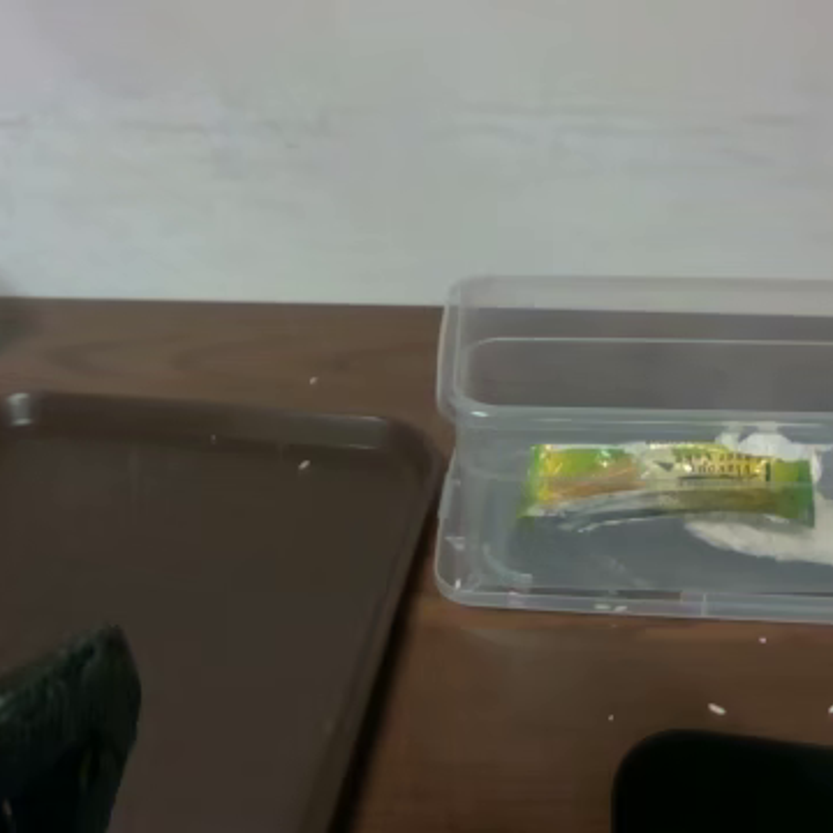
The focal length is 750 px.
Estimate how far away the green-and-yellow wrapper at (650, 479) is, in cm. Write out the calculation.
True span: about 12.7 cm
Endpoints: (529, 475), (811, 485)
Apparent span = sqrt((811 - 529)^2 + (485 - 475)^2) = 282 px
Distance from the camera = focal length * true span / apparent span = 750 * 12.7 / 282 = 33.8 cm
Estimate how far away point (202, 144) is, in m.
0.556
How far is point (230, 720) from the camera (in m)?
0.279
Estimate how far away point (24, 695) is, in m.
0.074
